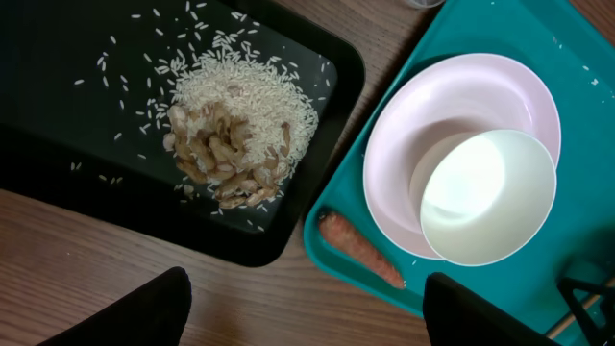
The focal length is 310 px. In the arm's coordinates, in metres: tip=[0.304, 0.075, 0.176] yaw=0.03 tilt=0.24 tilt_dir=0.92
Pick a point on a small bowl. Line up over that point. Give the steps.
Small bowl: at (487, 198)
Spot straight below the gripper: (275, 161)
Error right in the image ≈ 0.201 m
Error up in the image ≈ -0.041 m
Image right, in the arm's axes = (cos(yaw), sin(yaw)) = (cos(0.03), sin(0.03)) = (1.000, 0.030)
Image up, in the arm's axes = (-sin(yaw), cos(yaw)) = (-0.030, 1.000)
Move = error right · image right + error up · image up = 0.201 · (1.000, 0.030) + (-0.041) · (-0.030, 1.000) = (0.202, -0.035) m
Goal = tip + move = (0.304, 0.075) + (0.202, -0.035) = (0.506, 0.040) m
Length of the move = √(0.202² + (-0.035)²) = 0.205 m
Already lined up (within 0.02 m)? 0.205 ≥ 0.02, so no
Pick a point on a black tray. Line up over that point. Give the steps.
Black tray: at (62, 118)
Spot straight below the gripper: (275, 161)
Error right in the image ≈ -0.159 m
Error up in the image ≈ 0.035 m
Image right, in the arm's axes = (cos(yaw), sin(yaw)) = (cos(0.03), sin(0.03)) = (1.000, 0.030)
Image up, in the arm's axes = (-sin(yaw), cos(yaw)) = (-0.030, 1.000)
Move = error right · image right + error up · image up = -0.159 · (1.000, 0.030) + 0.035 · (-0.030, 1.000) = (-0.160, 0.030) m
Goal = tip + move = (0.304, 0.075) + (-0.160, 0.030) = (0.144, 0.105) m
Length of the move = √((-0.160)² + 0.030²) = 0.163 m
Already lined up (within 0.02 m)? 0.163 ≥ 0.02, so no
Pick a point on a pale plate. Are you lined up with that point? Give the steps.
Pale plate: at (479, 94)
Spot straight below the gripper: (275, 161)
Error right in the image ≈ 0.177 m
Error up in the image ≈ 0.055 m
Image right, in the arm's axes = (cos(yaw), sin(yaw)) = (cos(0.03), sin(0.03)) = (1.000, 0.030)
Image up, in the arm's axes = (-sin(yaw), cos(yaw)) = (-0.030, 1.000)
Move = error right · image right + error up · image up = 0.177 · (1.000, 0.030) + 0.055 · (-0.030, 1.000) = (0.175, 0.060) m
Goal = tip + move = (0.304, 0.075) + (0.175, 0.060) = (0.479, 0.135) m
Length of the move = √(0.175² + 0.060²) = 0.185 m
Lined up (within 0.02 m)? 0.185 ≥ 0.02, so no
